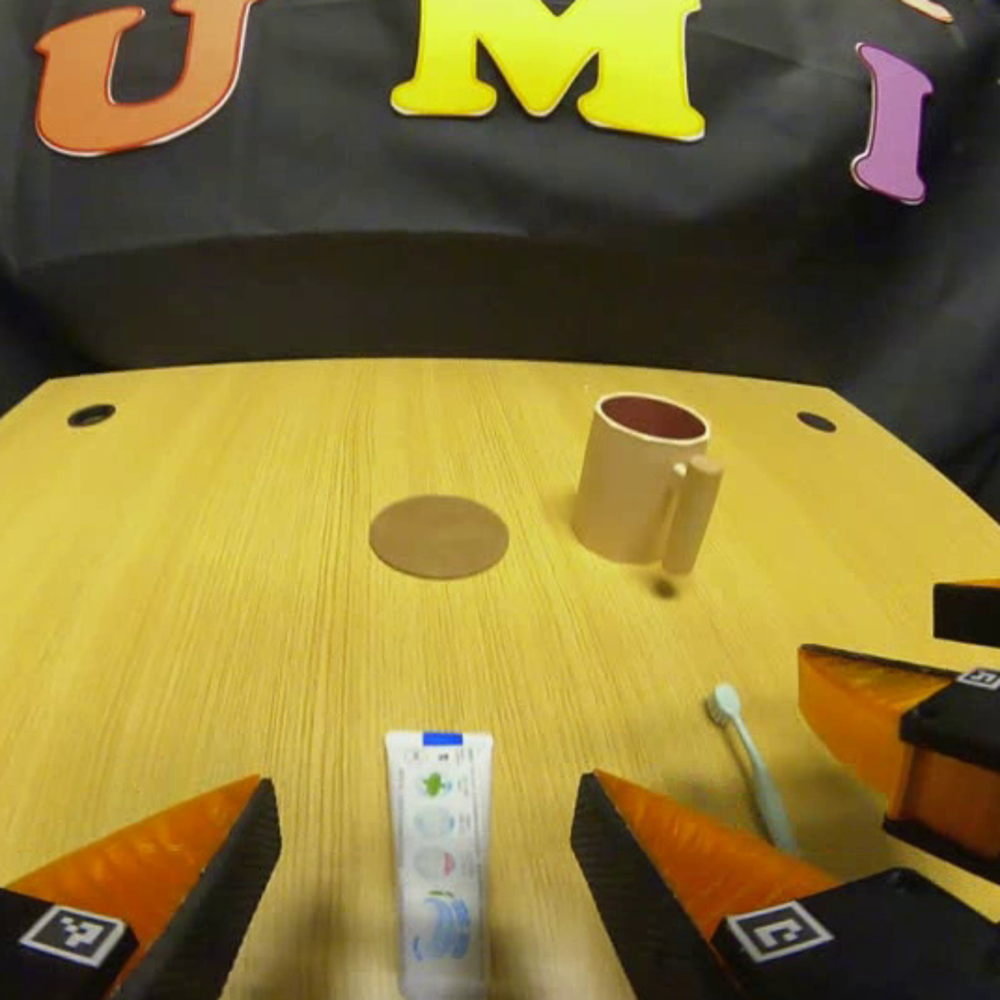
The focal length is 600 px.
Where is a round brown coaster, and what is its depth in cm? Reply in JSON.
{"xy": [443, 536], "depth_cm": 36.5}
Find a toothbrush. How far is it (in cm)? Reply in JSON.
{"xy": [724, 709], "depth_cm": 25.3}
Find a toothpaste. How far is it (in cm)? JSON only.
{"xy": [433, 756], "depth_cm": 23.6}
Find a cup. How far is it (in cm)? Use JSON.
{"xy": [650, 476], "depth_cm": 30.9}
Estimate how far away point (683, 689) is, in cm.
27.5
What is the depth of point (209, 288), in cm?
52.8
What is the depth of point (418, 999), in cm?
15.3
